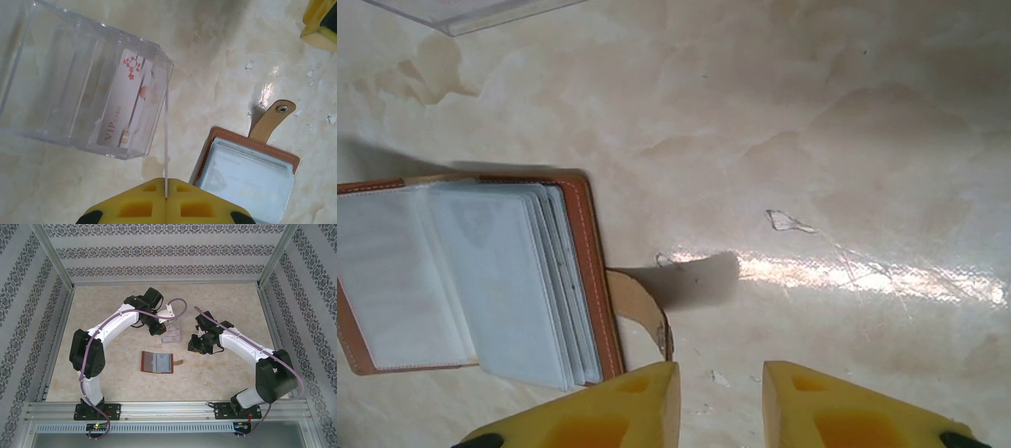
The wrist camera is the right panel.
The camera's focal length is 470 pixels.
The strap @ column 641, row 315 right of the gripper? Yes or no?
no
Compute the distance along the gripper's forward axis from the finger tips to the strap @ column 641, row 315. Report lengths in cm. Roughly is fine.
9 centimetres
